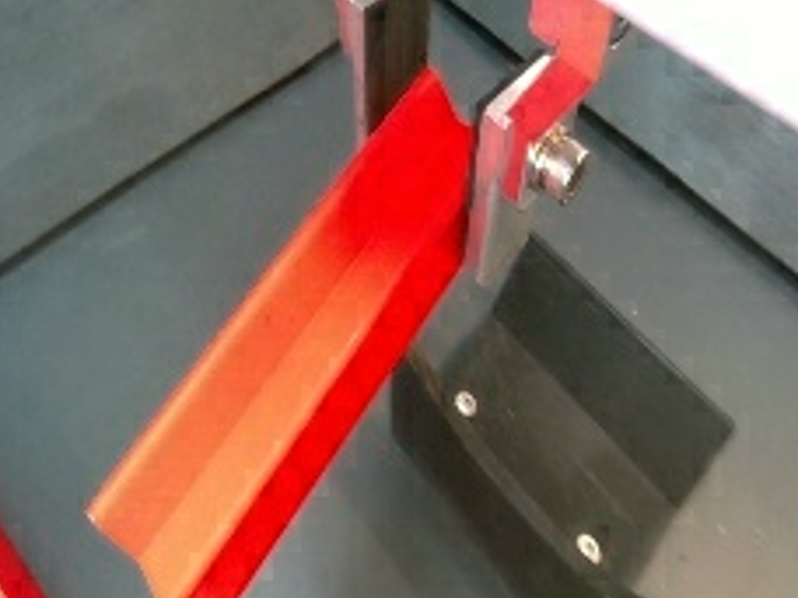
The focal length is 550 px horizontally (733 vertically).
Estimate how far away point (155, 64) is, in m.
0.351
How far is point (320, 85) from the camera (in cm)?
40.3
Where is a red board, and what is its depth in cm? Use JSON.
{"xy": [208, 487], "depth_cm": 11.7}
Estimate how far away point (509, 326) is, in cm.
30.2
